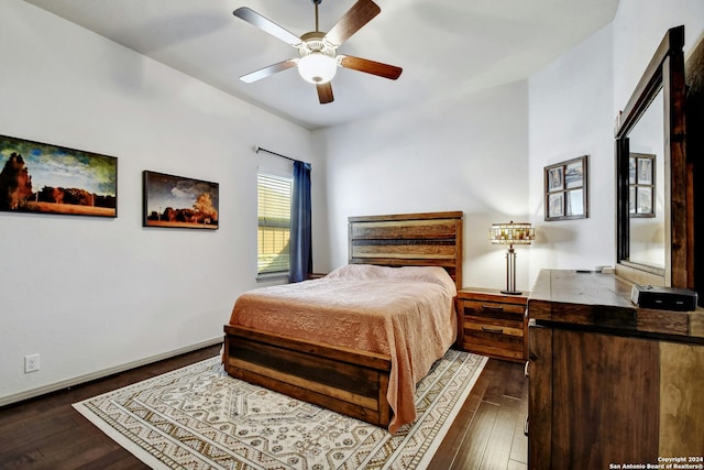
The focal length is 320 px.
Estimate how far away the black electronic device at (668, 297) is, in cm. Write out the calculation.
Opposite edges: (630, 295), (697, 301)
True size ≈ 18.7 cm
Size in the image = √((697 - 630)² + (301 - 295)²) = 67 px
Distance = focal length × true size / size in the image = 320 × 18.7 / 67 = 89.3 cm
